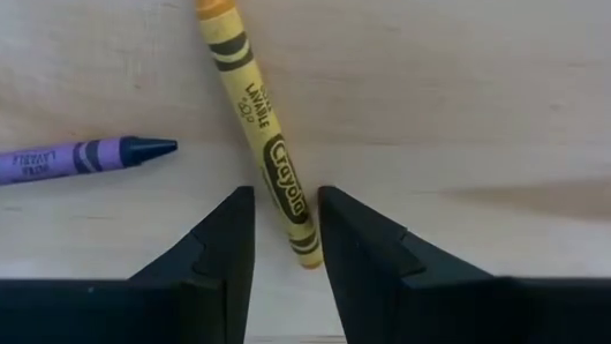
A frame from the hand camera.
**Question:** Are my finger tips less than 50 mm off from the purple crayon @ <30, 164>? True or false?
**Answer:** False.

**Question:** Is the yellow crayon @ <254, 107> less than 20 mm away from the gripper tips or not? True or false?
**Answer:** False.

